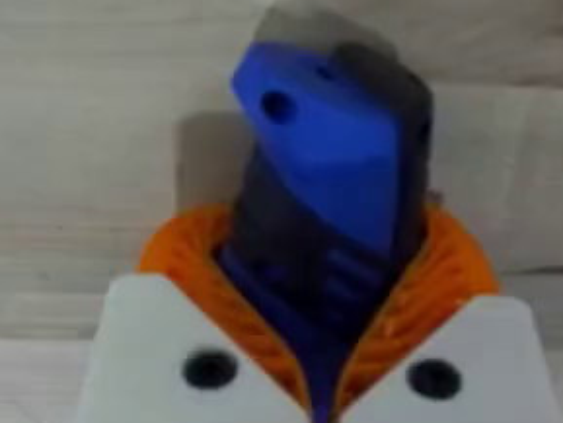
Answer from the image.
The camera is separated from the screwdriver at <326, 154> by 14.9 centimetres.
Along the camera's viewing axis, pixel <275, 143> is 15.2 centimetres out.
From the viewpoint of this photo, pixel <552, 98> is 15.7 centimetres away.
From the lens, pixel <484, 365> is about 12.1 centimetres away.
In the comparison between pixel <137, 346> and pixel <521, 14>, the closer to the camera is pixel <137, 346>.
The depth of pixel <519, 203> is 17.4 centimetres.
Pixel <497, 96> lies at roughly 15.6 centimetres from the camera.
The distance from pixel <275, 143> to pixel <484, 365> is 6.3 centimetres.
